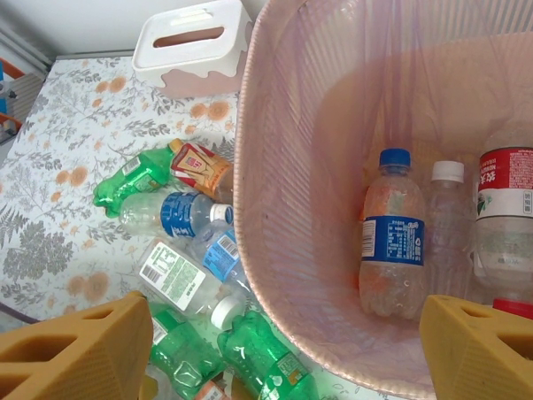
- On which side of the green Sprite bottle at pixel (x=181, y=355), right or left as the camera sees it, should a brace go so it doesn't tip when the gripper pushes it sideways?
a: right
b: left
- b
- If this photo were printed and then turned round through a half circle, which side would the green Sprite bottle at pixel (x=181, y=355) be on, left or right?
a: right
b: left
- a
